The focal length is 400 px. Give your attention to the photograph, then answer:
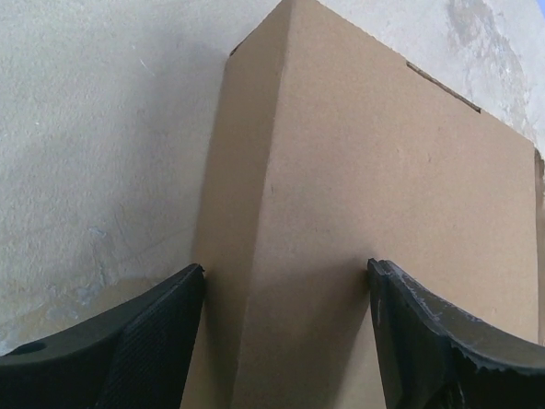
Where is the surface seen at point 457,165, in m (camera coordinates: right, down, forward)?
(0.086, -0.018, 0.176)

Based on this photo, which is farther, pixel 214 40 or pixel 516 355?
pixel 214 40

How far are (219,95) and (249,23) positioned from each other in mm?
46

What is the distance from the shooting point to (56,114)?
15.8 cm

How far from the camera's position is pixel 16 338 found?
5.60 inches

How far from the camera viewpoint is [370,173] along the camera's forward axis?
14.8 cm

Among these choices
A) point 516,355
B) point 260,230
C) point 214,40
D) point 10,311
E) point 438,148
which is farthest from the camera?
point 214,40

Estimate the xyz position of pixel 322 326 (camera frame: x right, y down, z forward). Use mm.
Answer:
(16, 40, 128)

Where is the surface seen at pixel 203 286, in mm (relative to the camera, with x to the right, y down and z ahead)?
(-24, 29, 144)

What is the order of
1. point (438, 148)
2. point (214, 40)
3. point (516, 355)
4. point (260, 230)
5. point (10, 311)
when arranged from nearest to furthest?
point (516, 355) < point (260, 230) < point (10, 311) < point (438, 148) < point (214, 40)

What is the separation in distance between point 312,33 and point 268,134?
4.5cm

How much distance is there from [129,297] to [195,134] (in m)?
0.07

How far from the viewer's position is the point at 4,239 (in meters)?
0.14

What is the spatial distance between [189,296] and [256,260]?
0.03 m

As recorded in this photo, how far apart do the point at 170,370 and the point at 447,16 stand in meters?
0.33

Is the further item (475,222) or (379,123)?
(475,222)

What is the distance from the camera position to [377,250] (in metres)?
0.14

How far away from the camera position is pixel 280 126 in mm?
131

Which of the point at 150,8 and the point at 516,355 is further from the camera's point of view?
the point at 150,8

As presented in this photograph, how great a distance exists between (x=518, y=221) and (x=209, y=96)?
0.560 feet

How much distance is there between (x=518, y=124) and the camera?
34.6 centimetres

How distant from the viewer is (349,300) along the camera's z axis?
5.30 inches

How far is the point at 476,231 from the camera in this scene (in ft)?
0.58
